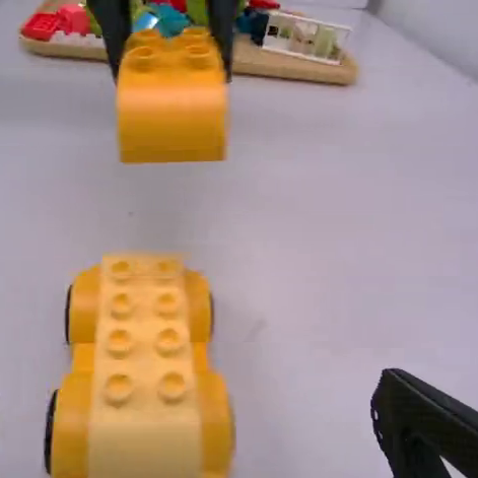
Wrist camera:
<question>How much approach distance remains between the fingertips and the held block located at 172,107? Answer in a sentence.</question>
<answer>That'd be 54 mm.</answer>
<question>How far should the hand move laterally to line up with the held block located at 172,107? Answer in a sentence.</question>
<answer>My estimate is 5 mm to the left.</answer>
<question>How far forward must the end effector still travel before its fingertips draw level with the wheeled car located at 146,345? Tell me briefly.</question>
<answer>Something like 34 mm.</answer>
<question>What's the image-vertical offset of the held block located at 172,107 from the gripper's line in the wrist camera? Tell me briefly.</question>
<answer>Just 59 mm up.</answer>
<question>I'm aiming for the wheeled car located at 146,345: left or right from here? Tell me briefly.</question>
<answer>left</answer>
